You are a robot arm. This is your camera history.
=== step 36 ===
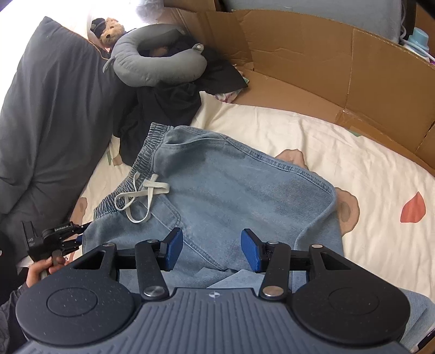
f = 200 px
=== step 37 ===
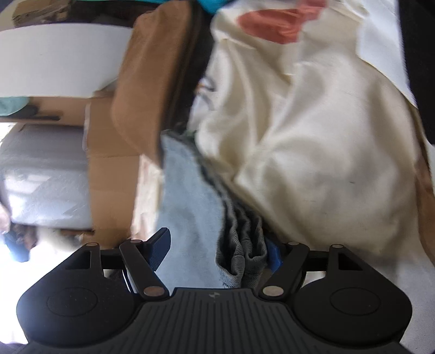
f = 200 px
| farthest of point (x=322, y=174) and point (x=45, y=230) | Point (x=45, y=230) |
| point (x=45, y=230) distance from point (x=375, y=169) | 133 cm |
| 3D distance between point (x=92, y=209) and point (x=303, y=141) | 97 cm |
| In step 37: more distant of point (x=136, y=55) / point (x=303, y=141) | Point (x=136, y=55) |
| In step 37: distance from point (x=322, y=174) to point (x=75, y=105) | 102 cm |
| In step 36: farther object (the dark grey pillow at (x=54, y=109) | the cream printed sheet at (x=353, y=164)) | The dark grey pillow |
